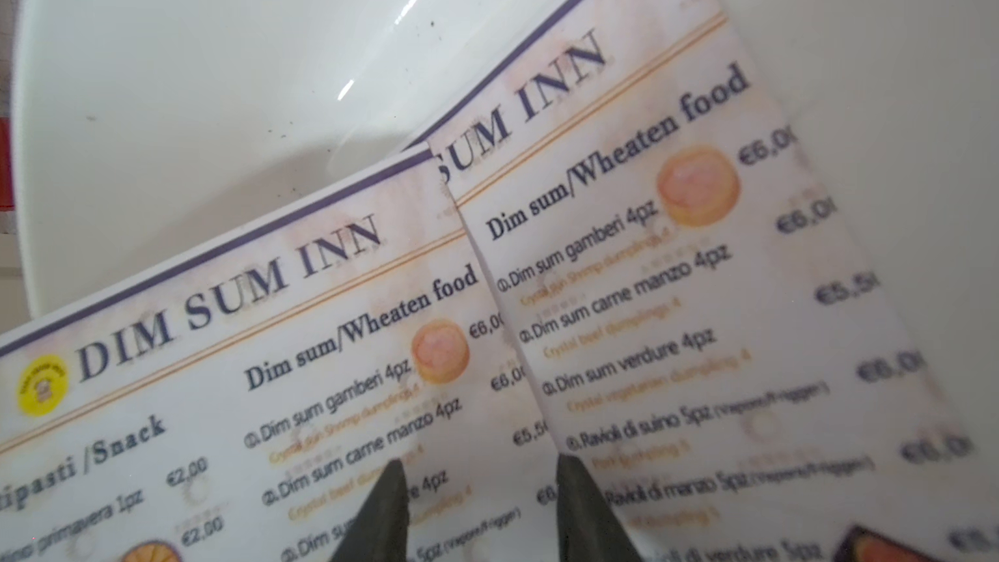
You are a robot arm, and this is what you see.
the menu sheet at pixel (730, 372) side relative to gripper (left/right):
Right
